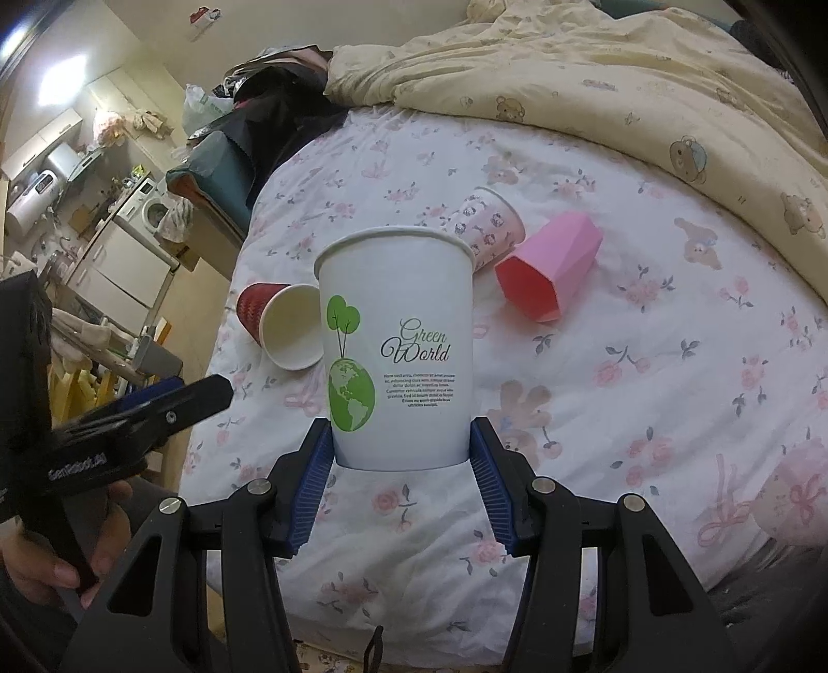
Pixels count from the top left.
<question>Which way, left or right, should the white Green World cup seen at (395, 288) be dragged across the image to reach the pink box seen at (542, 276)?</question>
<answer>Right</answer>
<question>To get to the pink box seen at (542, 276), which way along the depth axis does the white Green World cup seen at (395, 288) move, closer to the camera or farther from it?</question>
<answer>Farther</answer>
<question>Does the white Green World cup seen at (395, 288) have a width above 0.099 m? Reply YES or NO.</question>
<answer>NO</answer>
